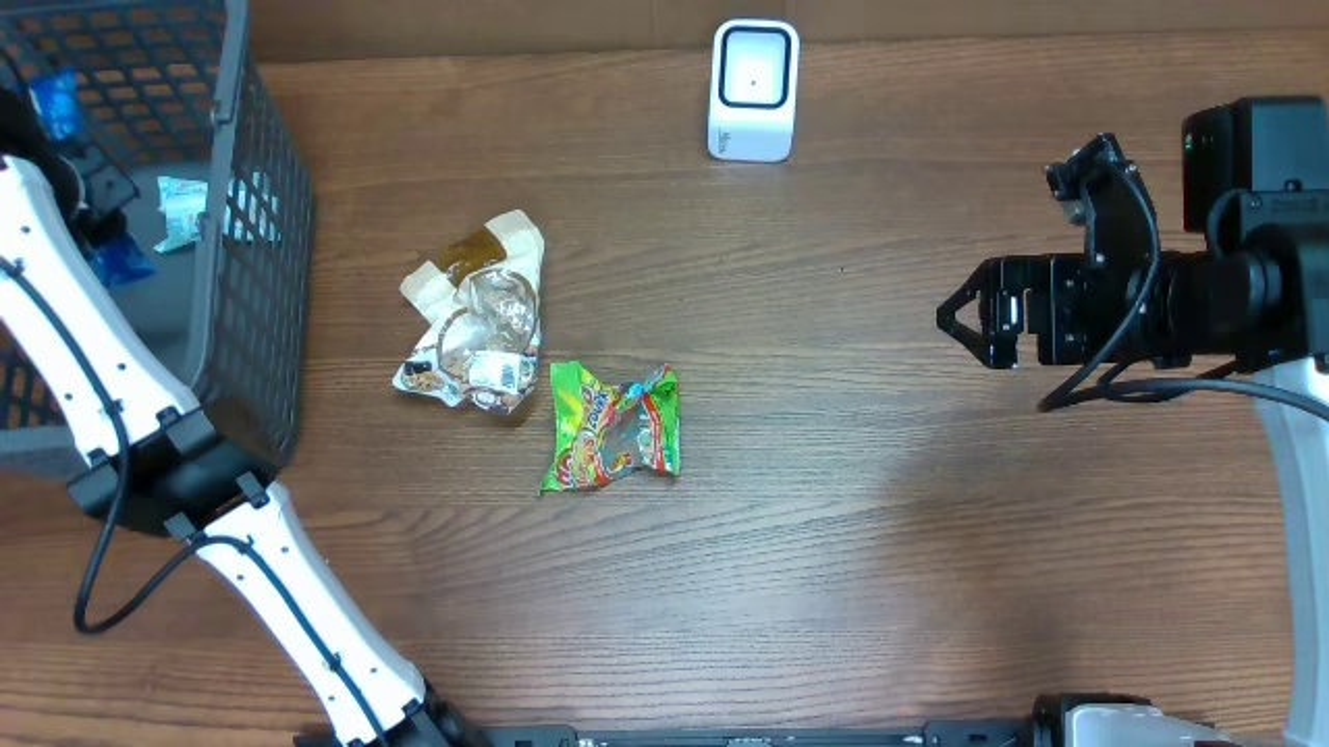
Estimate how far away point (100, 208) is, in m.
0.72
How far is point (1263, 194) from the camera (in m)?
0.46
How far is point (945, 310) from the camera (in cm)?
63.0
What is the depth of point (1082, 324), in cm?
56.1
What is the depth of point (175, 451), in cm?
63.1
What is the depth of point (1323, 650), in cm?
40.0
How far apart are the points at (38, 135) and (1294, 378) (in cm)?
70.5
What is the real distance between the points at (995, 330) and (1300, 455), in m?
0.18
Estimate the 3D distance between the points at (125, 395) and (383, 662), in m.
0.26
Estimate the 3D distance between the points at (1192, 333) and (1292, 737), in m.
0.20
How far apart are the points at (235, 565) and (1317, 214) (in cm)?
66.9
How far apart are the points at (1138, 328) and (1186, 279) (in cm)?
3.9
